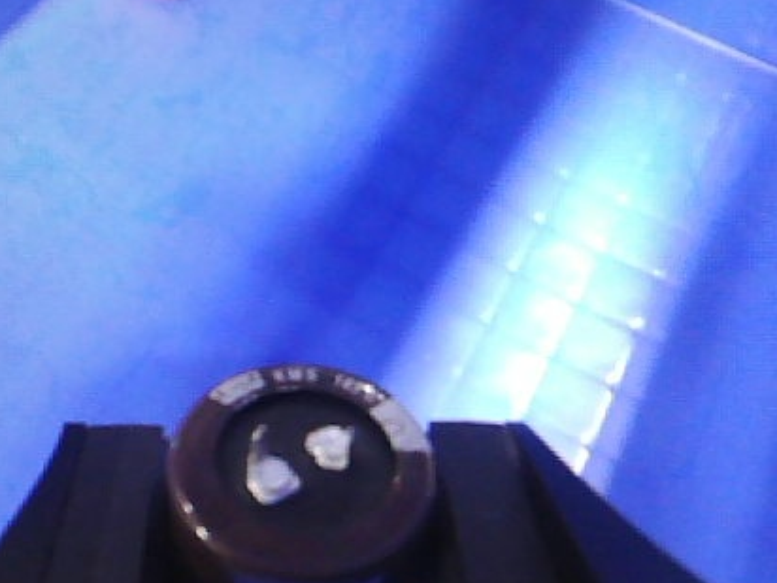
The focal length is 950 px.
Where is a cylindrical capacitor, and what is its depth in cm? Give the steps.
Pixel: (300, 468)
Endpoints: (176, 543), (415, 543)
Size in pixels = 415 - 176 = 239 px
True size: about 2.3 cm
Depth = focal length * true size / size in pixels = 950 * 2.3 / 239 = 9.1 cm
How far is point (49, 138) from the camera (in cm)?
31.0
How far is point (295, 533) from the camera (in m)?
0.091
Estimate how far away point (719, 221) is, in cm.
32.5
